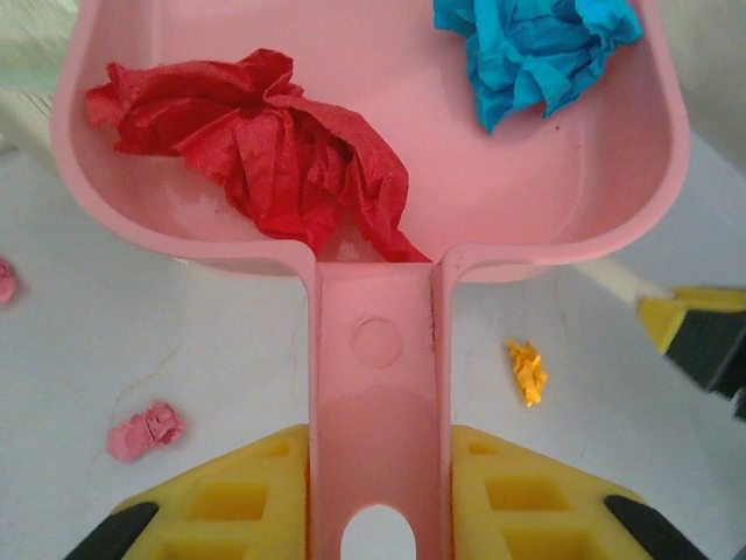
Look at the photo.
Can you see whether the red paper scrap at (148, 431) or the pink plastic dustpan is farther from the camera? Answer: The red paper scrap.
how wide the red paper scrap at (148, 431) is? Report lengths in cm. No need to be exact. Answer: 3 centimeters.
